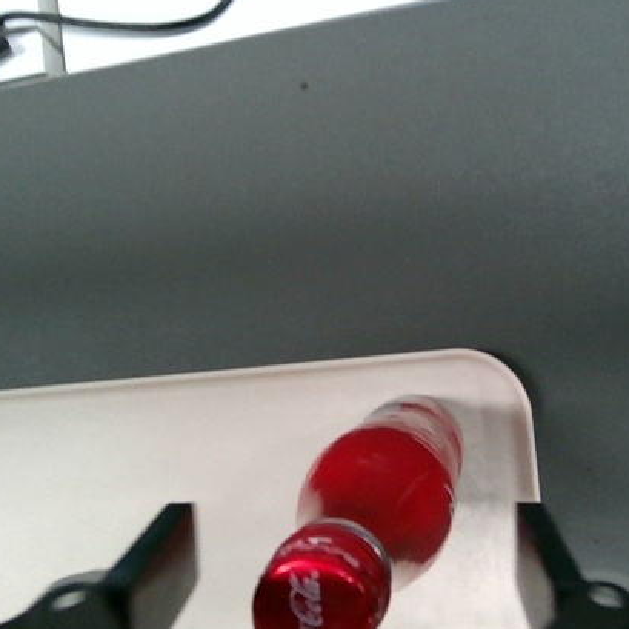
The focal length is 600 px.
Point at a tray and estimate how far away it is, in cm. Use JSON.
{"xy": [71, 454], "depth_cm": 33.1}
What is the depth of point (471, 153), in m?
0.308
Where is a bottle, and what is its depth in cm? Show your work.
Location: (386, 500)
Edges: (298, 506), (430, 565)
Apparent size = √((430 − 298)² + (565 − 506)²) = 145 px
True size ≈ 4.4 cm
Distance = focal length × true size ÷ apparent size = 600 × 4.4 ÷ 145 = 18.2 cm
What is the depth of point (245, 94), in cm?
32.6
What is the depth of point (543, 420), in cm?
29.8
